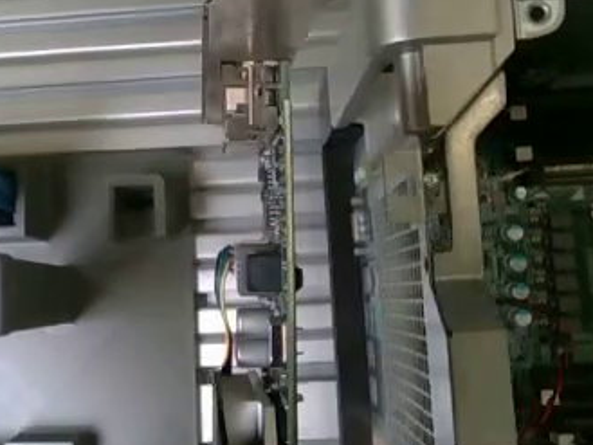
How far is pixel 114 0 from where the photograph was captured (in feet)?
1.29

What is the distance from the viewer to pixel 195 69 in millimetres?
392

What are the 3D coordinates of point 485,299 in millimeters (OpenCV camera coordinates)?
(56, 23, 225)

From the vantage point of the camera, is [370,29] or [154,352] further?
[154,352]

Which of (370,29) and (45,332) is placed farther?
(45,332)

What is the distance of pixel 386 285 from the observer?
12.06 inches

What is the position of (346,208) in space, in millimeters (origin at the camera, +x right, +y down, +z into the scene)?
(25, -7, 370)

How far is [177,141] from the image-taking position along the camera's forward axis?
387 mm

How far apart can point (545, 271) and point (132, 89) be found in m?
0.24

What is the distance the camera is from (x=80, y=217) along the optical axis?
0.38 meters

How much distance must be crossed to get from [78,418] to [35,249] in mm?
94

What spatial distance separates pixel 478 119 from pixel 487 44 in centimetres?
2.4

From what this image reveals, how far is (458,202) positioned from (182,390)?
0.20 metres

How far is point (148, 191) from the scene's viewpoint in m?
0.35

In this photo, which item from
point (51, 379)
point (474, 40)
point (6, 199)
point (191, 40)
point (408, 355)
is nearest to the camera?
point (474, 40)

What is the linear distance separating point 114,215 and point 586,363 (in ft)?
0.79

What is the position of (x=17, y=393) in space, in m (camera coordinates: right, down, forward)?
(-0.150, 0.092, 0.364)

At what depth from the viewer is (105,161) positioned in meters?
0.38

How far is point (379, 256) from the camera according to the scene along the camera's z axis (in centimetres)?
31.7

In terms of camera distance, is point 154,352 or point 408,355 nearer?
point 408,355

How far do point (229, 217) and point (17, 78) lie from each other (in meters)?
0.15

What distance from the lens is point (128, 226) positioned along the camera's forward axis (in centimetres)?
35.4

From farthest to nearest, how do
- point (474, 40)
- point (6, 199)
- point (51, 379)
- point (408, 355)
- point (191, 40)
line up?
point (191, 40) → point (51, 379) → point (6, 199) → point (408, 355) → point (474, 40)
